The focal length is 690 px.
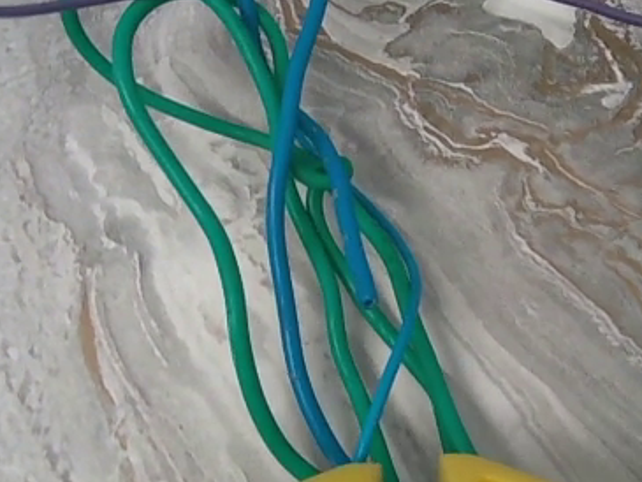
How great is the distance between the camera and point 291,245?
0.130m

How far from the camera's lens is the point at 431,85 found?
139 mm

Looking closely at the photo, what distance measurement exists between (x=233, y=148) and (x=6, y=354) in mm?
57

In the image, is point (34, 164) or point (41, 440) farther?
point (34, 164)

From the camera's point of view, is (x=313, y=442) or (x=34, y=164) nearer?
(x=313, y=442)

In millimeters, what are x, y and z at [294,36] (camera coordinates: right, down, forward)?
(-6, -45, 153)

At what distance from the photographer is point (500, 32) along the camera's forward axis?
0.462 ft

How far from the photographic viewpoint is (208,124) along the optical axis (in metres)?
0.147

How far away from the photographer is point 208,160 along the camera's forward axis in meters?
0.143

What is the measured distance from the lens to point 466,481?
0.266 feet

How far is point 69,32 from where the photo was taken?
160 mm

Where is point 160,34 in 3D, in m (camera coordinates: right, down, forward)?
(-0.036, -0.047, 0.162)

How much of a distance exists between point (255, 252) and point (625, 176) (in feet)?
0.229

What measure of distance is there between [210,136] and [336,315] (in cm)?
5.0

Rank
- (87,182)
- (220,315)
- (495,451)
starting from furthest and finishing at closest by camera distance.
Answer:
(87,182) → (220,315) → (495,451)

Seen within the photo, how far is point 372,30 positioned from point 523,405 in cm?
8.6

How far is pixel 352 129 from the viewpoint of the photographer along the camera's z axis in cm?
13.8
